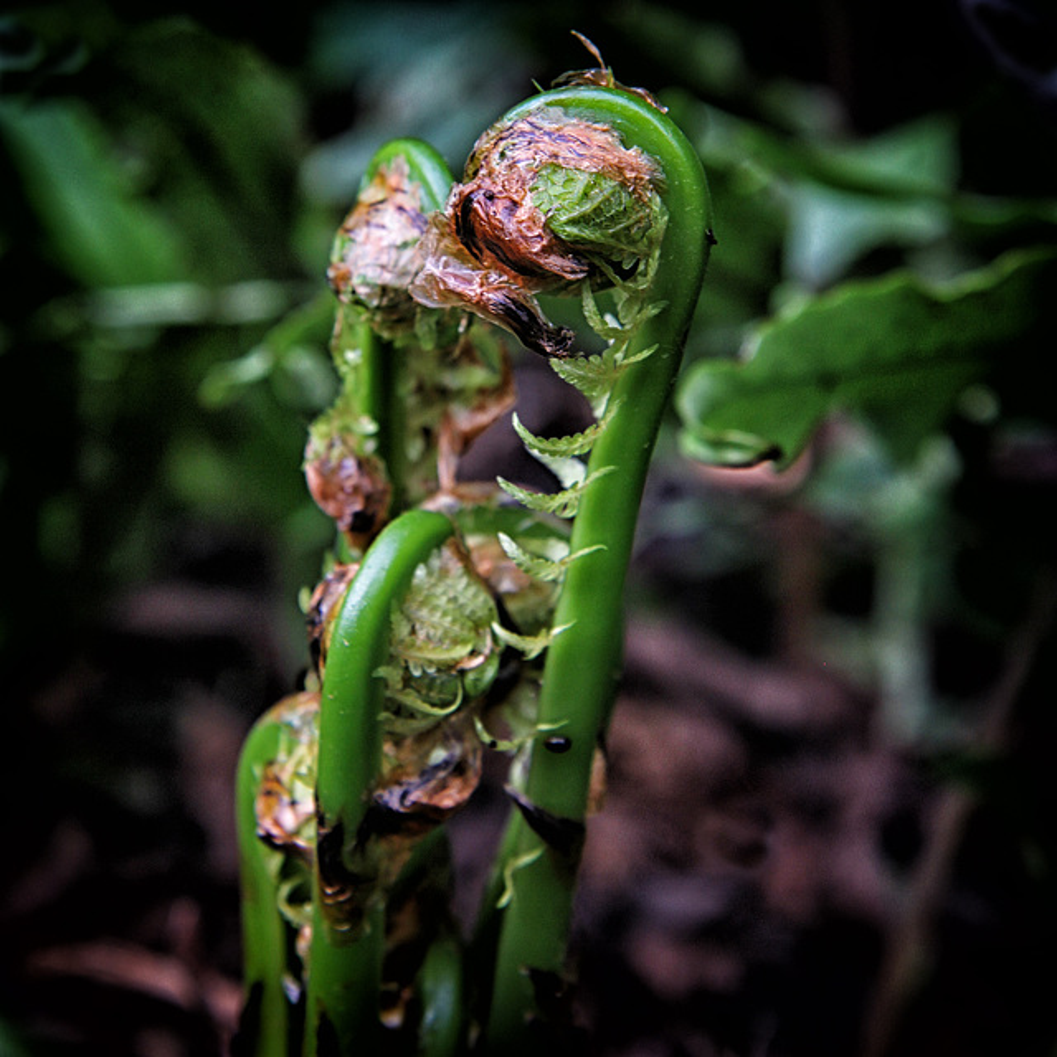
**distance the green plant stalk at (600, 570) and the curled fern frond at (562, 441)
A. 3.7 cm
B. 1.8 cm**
B.

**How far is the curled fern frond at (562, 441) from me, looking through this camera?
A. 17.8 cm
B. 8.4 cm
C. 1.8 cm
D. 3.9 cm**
A.

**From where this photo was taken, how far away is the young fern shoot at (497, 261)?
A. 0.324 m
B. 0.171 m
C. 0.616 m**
B.

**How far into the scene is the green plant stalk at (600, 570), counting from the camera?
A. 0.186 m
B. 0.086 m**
A.

